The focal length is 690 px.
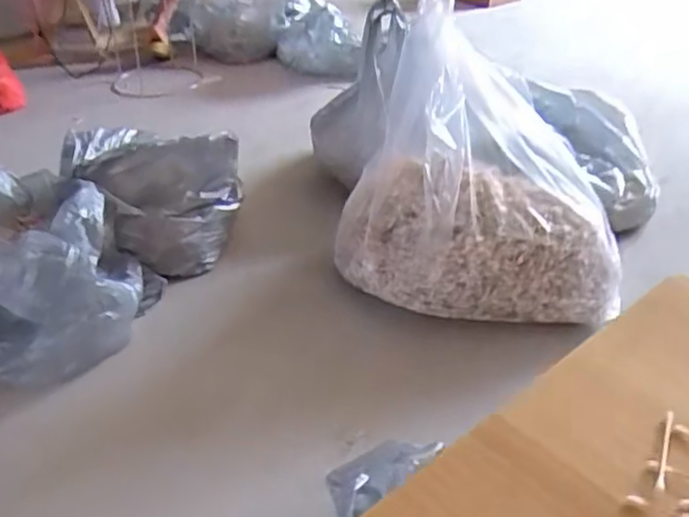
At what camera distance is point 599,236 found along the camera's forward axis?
130.1cm

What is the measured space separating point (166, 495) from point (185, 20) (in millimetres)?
1989

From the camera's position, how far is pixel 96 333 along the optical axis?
46.56 inches

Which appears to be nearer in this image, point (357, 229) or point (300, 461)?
point (300, 461)

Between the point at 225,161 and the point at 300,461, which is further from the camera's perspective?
the point at 225,161

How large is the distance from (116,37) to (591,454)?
233.2cm

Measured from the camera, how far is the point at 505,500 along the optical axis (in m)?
0.406

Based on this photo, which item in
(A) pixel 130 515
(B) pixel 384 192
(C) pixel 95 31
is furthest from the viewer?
(C) pixel 95 31

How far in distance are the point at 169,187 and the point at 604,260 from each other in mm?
913

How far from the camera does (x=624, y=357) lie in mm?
489

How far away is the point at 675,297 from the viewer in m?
0.513

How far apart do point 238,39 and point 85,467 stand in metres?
1.857

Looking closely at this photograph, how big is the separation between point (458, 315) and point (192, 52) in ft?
5.382

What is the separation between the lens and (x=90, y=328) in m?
1.182

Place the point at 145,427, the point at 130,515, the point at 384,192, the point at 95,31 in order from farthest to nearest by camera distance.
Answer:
the point at 95,31, the point at 384,192, the point at 145,427, the point at 130,515

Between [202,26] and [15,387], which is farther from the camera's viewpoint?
[202,26]

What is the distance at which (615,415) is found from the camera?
1.475ft

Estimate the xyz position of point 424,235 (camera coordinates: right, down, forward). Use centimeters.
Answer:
(14.8, -4.3, 130.6)

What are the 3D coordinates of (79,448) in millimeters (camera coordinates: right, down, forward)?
(-445, 319, 1118)

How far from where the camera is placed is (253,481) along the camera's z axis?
1070mm

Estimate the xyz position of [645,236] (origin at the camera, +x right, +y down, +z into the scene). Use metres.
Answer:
(0.801, -0.058, 1.922)

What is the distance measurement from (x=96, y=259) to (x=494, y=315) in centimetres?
75.0

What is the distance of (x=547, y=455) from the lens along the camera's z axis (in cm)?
43.3
